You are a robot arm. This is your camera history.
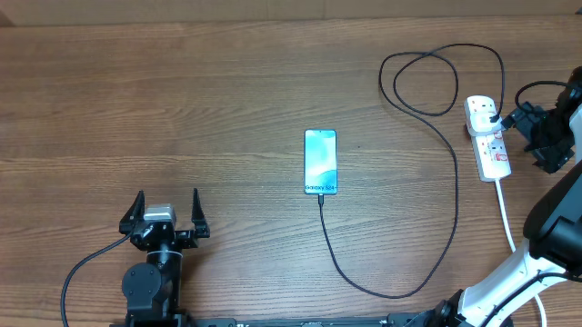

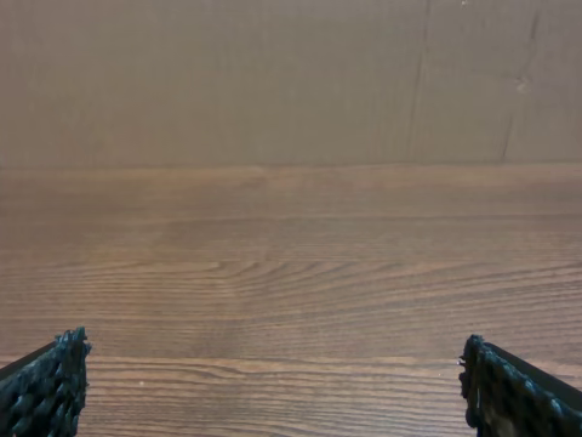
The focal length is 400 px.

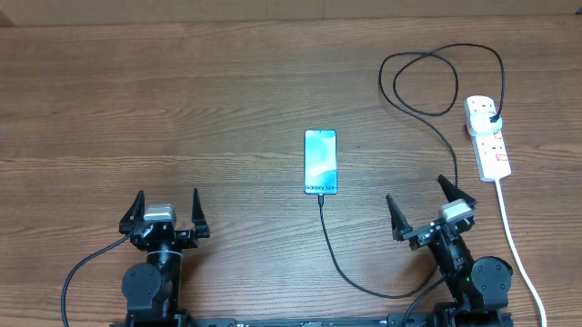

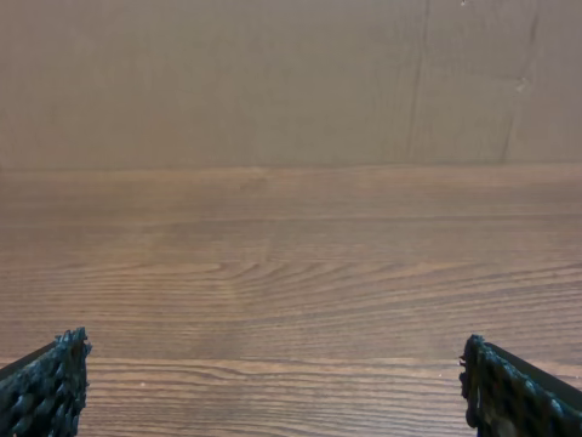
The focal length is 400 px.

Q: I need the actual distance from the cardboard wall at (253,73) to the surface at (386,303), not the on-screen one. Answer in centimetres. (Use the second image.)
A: 37.7
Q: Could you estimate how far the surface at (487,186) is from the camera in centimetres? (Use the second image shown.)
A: 54.0
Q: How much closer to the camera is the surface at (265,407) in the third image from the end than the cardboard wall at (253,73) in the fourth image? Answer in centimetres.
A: 29.5
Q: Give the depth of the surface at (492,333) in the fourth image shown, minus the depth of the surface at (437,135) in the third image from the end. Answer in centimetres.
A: -28.1
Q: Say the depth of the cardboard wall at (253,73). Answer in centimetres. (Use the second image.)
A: 55.8
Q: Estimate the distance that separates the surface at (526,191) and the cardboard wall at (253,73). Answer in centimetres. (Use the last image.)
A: 40.3
